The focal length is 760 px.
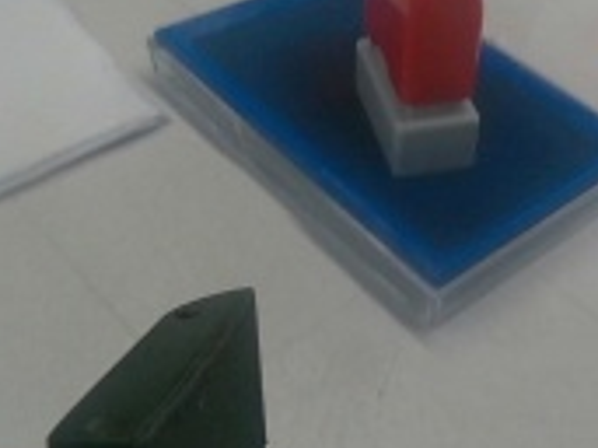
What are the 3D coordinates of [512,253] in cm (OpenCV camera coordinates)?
(5.6, 0.8, 19.3)

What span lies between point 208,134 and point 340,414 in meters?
0.11

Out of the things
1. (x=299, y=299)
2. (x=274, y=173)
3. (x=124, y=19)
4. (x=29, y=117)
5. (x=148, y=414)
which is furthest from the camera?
(x=124, y=19)

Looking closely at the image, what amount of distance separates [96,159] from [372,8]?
91 mm

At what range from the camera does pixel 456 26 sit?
0.19 meters

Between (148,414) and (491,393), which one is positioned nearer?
(148,414)

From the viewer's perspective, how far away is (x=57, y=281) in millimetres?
204

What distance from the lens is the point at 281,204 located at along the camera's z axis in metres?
0.22

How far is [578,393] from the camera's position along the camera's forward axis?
0.560 ft

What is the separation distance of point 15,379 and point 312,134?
9.7 cm

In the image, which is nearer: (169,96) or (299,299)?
(299,299)

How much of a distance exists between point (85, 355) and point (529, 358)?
4.16 inches

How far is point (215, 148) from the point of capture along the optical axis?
239mm

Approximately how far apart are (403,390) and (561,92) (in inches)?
4.27

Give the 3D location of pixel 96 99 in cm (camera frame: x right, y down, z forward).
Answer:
(-6.1, -3.7, 25.5)

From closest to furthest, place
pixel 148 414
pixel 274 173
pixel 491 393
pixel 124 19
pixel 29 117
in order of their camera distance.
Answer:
1. pixel 148 414
2. pixel 491 393
3. pixel 274 173
4. pixel 29 117
5. pixel 124 19

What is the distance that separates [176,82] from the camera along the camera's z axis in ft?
0.84

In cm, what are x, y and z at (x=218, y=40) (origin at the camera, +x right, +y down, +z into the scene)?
(-2.3, -5.7, 25.3)

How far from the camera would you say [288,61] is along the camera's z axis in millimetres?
245

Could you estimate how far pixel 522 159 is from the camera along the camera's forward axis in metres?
0.21

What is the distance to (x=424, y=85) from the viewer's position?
196 mm

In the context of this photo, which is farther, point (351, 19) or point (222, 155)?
point (351, 19)

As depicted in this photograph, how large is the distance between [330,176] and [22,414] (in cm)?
9.2
